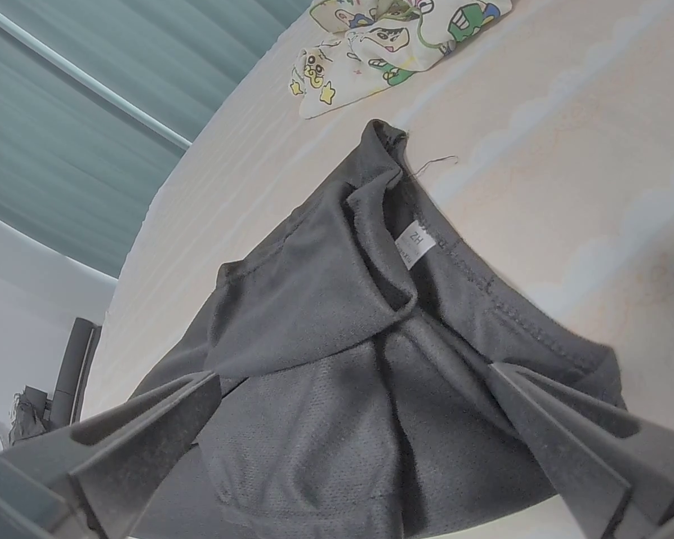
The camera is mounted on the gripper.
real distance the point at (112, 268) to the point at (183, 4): 207 cm
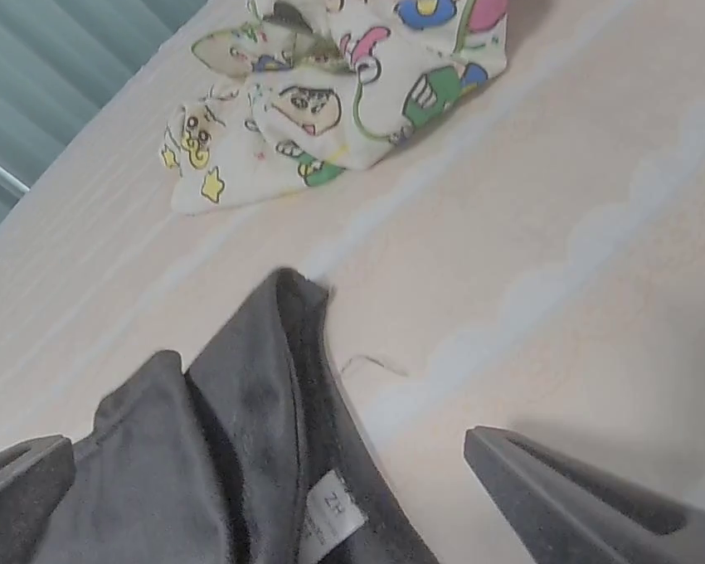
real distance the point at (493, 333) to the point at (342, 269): 7 cm
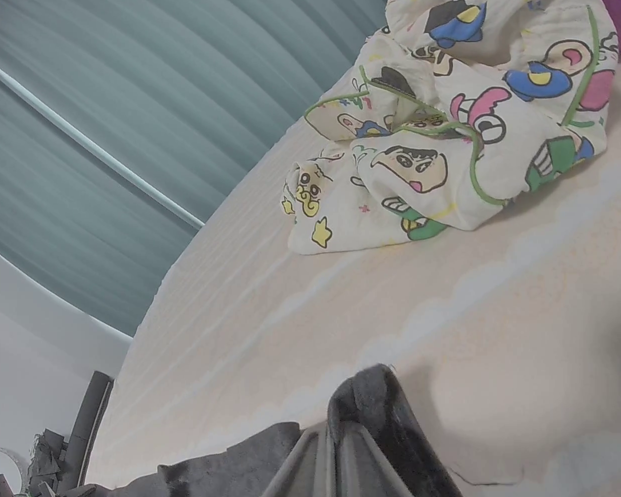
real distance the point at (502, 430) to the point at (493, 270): 6 cm
